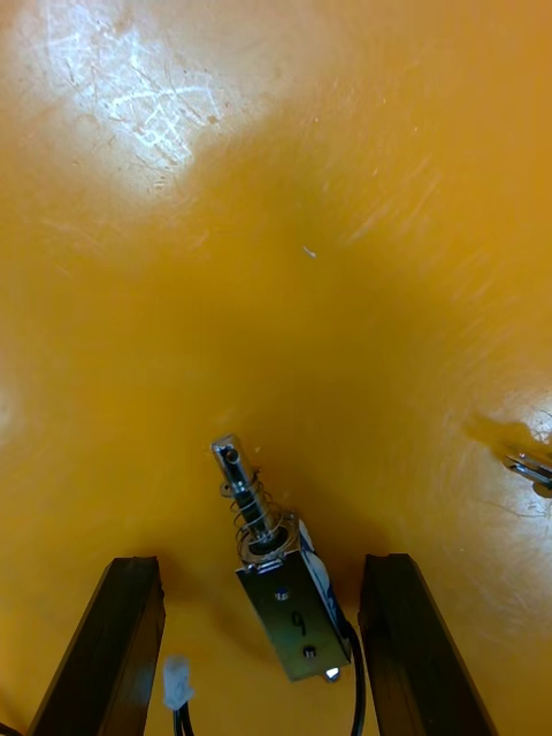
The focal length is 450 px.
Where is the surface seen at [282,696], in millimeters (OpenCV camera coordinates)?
(4, 88, 115)

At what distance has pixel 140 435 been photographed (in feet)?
0.313

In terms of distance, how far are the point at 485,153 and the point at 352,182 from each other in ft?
0.080

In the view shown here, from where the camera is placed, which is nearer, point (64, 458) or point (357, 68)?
point (357, 68)

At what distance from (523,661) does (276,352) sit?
0.102m

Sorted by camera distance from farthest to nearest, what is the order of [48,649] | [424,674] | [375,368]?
[48,649] > [375,368] > [424,674]

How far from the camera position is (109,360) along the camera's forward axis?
0.298 feet

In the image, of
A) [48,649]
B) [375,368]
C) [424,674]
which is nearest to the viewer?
[424,674]

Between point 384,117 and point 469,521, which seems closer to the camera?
point 384,117

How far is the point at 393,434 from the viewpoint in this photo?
0.095 metres

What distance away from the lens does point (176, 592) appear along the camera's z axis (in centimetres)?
10.7

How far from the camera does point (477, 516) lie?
101 millimetres

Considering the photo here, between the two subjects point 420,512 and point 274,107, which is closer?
point 274,107

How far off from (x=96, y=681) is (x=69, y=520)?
3.7cm

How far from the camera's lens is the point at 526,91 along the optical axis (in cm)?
7.8

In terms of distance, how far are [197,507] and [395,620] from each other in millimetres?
45

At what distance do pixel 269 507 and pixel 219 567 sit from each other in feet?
0.079

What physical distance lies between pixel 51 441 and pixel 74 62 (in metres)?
0.072

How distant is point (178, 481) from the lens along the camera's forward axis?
0.098 metres

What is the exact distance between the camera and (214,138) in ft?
0.261

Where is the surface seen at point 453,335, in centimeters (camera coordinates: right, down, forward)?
(3.7, -0.4, 9.0)

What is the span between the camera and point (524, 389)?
3.65 inches

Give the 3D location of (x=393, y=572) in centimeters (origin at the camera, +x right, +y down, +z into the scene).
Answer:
(2.6, 4.4, 9.1)
